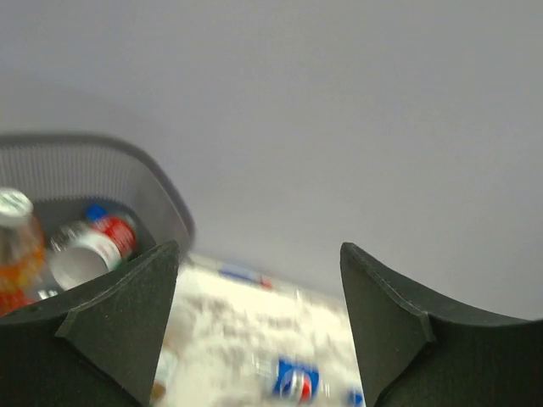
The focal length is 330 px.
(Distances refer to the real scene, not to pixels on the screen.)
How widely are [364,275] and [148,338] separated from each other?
0.076 m

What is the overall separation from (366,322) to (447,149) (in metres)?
0.510

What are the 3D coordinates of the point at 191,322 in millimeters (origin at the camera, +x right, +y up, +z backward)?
(-152, -211, -608)

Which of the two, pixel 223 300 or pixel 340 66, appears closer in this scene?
pixel 340 66

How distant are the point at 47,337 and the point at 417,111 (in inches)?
21.13

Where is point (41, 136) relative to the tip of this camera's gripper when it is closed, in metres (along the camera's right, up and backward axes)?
(-0.271, 0.103, -0.244)

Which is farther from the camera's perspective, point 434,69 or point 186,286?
point 186,286

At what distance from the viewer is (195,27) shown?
451mm

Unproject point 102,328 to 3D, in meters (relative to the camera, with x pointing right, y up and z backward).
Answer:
(-0.043, -0.030, -0.083)

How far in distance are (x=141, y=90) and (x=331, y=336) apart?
1.935ft

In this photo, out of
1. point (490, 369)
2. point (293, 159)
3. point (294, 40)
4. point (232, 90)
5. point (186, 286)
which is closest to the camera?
point (490, 369)

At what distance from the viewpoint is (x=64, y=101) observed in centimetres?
52.7

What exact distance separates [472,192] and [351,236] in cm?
22.7

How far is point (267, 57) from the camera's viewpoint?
46.9 cm

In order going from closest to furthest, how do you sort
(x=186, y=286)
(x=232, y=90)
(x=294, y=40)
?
(x=294, y=40) < (x=232, y=90) < (x=186, y=286)

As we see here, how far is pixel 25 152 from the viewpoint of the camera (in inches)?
15.31

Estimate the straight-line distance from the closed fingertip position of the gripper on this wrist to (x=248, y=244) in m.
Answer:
0.559

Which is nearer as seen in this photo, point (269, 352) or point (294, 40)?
point (294, 40)

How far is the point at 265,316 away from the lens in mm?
676

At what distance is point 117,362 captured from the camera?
0.091 meters

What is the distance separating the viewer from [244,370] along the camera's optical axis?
57.9 cm

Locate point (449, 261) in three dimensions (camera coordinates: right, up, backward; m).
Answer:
(0.362, -0.112, -0.684)

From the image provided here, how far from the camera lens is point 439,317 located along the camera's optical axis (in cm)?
6.7

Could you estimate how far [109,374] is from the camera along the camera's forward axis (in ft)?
0.283

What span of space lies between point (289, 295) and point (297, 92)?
0.443 meters

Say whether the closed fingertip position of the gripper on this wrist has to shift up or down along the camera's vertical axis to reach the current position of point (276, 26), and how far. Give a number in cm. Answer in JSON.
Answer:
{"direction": "up", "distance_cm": 26.2}

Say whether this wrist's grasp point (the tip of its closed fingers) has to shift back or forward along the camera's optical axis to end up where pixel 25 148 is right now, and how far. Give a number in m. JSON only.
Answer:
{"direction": "forward", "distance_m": 0.238}
